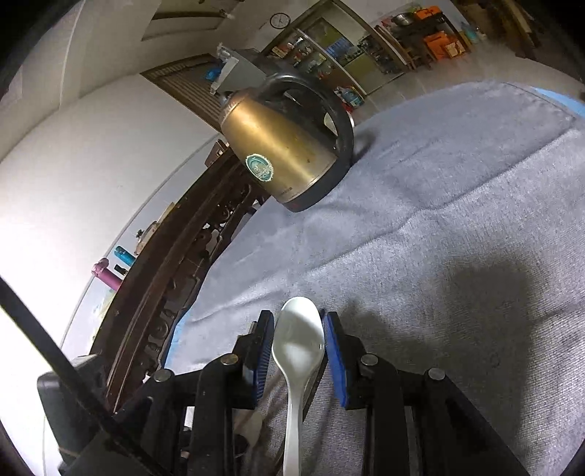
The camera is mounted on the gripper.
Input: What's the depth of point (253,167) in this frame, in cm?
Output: 32.7 cm
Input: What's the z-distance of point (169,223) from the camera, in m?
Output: 0.577 m
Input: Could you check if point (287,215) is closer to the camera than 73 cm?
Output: yep
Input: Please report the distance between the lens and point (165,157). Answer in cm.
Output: 162.9 cm
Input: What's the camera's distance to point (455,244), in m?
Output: 0.127 m
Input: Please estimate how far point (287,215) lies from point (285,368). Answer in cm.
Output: 31.6 cm
